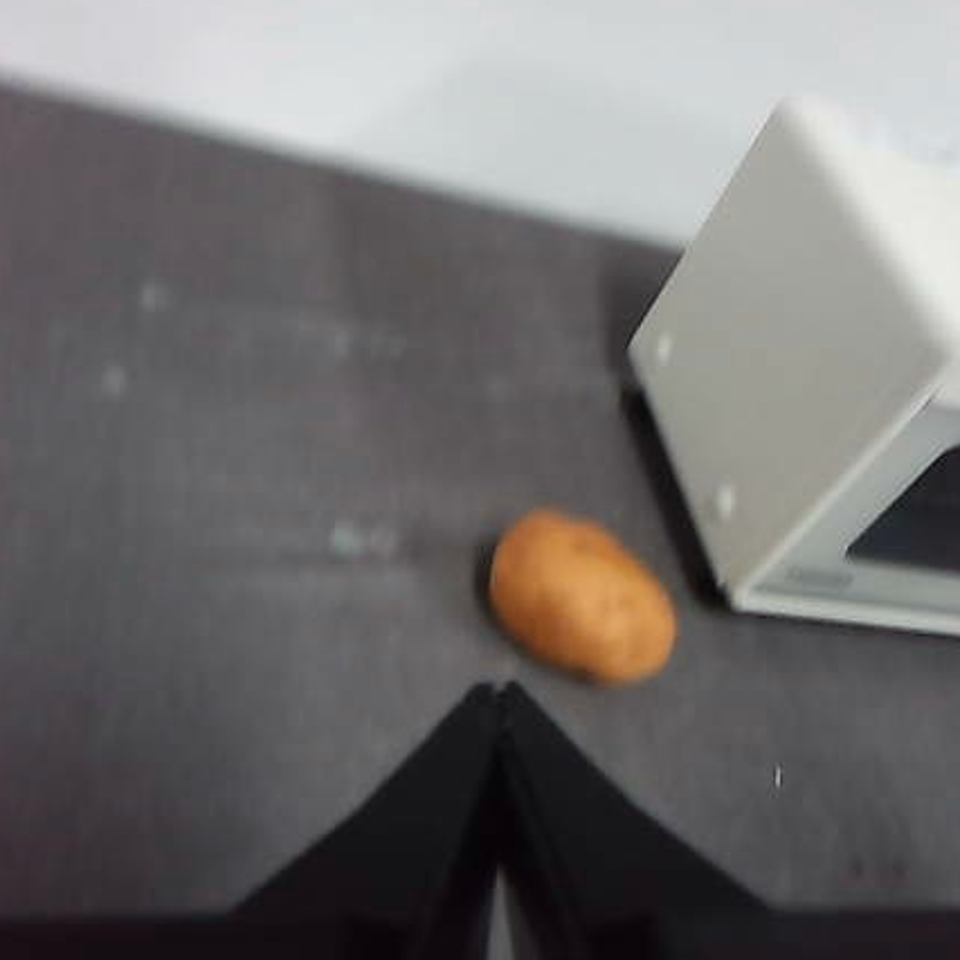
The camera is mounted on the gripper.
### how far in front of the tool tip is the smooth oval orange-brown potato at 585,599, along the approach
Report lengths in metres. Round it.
0.31 m

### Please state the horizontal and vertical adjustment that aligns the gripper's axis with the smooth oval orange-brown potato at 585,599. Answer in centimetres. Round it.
Right 4 cm / down 12 cm

